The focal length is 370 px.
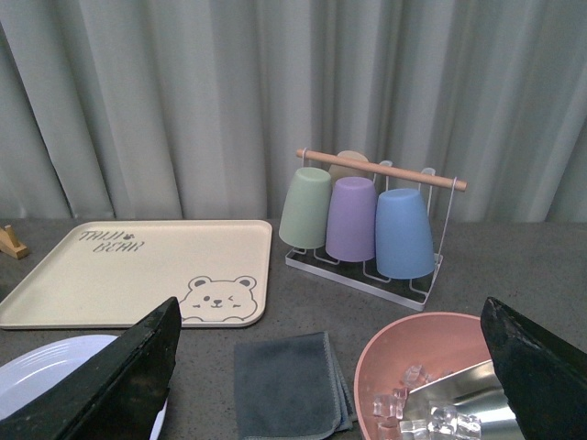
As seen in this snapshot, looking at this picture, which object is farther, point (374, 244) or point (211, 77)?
point (211, 77)

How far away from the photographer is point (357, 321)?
1.654ft

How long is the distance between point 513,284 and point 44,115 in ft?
2.716

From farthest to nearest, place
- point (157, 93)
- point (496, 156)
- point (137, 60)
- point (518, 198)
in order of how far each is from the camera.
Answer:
point (518, 198) → point (496, 156) → point (157, 93) → point (137, 60)

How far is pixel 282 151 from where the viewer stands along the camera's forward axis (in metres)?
0.708

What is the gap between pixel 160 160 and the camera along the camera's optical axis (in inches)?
26.92

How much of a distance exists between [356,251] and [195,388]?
27.1cm

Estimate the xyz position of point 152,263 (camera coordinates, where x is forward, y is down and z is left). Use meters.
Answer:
(0.623, 0.068, 0.241)

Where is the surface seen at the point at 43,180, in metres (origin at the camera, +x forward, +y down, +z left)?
(0.710, -0.086, 0.491)

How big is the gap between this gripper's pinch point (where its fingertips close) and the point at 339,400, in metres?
0.340

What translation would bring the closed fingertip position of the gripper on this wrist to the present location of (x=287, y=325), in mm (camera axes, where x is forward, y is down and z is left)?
(399, 117, 17)

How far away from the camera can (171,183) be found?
2.349ft

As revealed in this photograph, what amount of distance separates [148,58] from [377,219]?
1.486 ft

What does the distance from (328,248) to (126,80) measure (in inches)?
16.84

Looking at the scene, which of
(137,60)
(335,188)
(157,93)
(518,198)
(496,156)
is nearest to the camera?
(335,188)

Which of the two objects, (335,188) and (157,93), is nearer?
(335,188)

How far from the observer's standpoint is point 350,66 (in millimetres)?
643

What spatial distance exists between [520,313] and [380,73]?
441 mm

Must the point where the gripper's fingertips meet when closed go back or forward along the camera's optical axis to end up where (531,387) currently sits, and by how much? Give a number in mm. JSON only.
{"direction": "back", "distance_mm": 18}

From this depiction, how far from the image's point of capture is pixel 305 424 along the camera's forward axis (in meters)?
0.371

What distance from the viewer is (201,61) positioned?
589 mm

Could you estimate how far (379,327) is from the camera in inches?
19.44

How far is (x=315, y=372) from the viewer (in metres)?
0.425

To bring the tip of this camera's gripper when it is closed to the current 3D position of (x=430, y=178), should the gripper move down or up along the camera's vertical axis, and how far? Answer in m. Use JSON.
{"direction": "up", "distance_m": 0.086}

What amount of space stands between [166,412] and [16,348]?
243mm

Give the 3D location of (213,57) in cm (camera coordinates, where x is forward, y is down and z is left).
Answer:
(58.1, -26.7, 12.9)

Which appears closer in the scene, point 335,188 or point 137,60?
point 335,188
